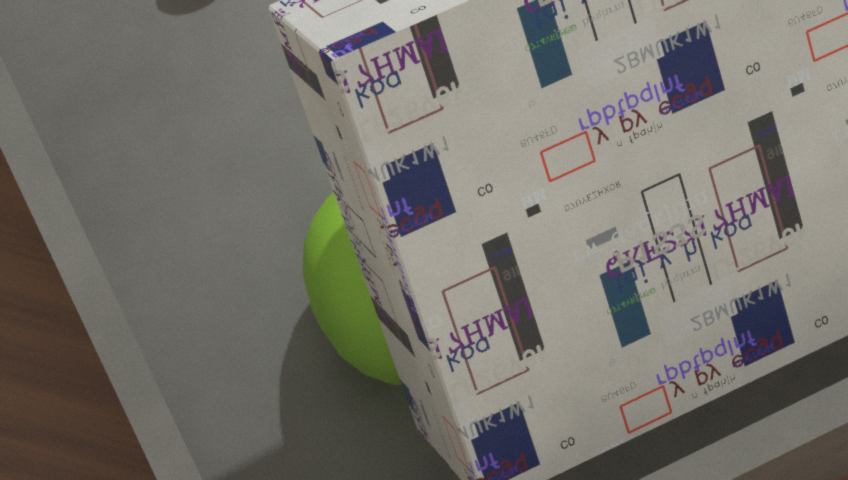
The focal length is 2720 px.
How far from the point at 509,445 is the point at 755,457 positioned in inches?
3.01

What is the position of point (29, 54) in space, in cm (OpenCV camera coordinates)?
(-14.4, -6.8, 99.5)

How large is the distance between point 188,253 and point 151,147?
4.3 centimetres

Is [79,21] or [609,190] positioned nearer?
[609,190]

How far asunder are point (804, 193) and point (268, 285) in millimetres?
211

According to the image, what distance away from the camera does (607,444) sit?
33.87 inches

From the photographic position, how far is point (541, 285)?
2.731 ft

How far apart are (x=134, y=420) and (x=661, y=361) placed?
166 mm

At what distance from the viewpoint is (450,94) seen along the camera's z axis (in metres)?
0.80

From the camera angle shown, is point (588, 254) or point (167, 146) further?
point (167, 146)

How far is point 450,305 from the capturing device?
0.82 m

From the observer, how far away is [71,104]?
3.244 ft

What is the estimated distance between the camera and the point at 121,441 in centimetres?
95.6

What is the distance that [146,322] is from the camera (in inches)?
38.00

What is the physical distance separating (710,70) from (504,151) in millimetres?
70

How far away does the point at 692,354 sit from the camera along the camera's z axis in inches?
33.87

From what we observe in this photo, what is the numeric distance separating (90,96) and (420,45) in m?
0.23

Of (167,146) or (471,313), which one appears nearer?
(471,313)

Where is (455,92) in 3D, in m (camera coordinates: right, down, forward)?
(0.009, -0.043, 0.800)

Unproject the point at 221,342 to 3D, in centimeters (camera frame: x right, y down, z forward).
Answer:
(-7.2, 3.6, 96.3)

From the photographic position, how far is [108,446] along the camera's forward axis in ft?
3.13
